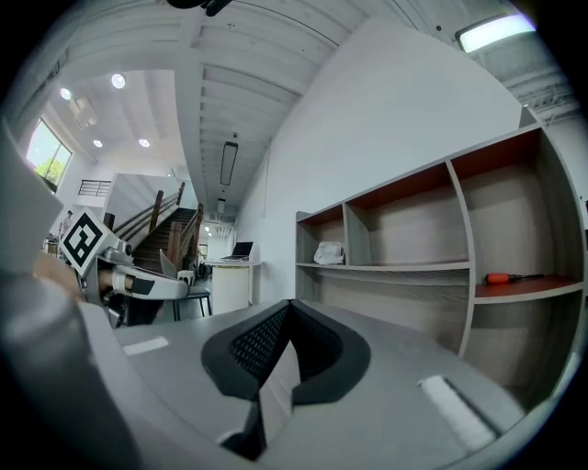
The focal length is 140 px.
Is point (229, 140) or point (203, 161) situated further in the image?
point (203, 161)

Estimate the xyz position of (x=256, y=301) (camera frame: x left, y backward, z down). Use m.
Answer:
(0.431, -1.443, 0.745)

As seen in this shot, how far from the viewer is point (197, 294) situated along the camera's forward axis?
0.914 metres

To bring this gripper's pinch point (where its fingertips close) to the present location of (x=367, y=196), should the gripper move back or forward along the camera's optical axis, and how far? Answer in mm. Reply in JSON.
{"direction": "forward", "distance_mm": 218}

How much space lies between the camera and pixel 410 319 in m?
0.259

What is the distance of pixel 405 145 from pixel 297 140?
0.823 meters

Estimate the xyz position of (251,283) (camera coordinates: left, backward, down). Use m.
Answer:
(0.566, -1.692, 0.619)

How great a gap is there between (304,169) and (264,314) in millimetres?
859

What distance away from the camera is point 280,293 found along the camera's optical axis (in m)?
0.938

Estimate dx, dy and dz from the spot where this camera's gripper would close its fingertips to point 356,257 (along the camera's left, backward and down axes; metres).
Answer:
(-0.170, -0.245, 0.006)

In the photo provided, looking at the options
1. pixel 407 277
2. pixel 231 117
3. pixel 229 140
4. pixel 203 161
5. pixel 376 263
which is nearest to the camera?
pixel 407 277

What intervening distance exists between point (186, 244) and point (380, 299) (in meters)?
3.122

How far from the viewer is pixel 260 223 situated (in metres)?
1.508

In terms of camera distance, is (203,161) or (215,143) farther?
(203,161)

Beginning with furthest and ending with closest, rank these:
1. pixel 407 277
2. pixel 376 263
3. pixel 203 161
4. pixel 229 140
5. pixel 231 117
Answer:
1. pixel 203 161
2. pixel 229 140
3. pixel 231 117
4. pixel 376 263
5. pixel 407 277

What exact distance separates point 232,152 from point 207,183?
1.387 meters

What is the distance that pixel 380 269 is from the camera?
259 millimetres

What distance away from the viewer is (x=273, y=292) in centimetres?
105.1

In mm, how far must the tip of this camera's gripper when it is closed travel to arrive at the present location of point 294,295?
742

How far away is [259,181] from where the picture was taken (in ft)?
5.792

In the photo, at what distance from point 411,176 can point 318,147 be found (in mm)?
604

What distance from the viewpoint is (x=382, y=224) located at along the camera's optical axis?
367 mm

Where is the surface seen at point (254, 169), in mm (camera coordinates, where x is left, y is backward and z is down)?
(654, -2039, -1051)

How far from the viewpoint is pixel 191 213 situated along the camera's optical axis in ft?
12.669

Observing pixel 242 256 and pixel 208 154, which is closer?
pixel 242 256

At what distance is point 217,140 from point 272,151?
2.545 ft

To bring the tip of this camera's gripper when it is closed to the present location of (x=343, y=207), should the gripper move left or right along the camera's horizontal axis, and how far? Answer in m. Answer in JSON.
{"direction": "right", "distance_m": 0.140}
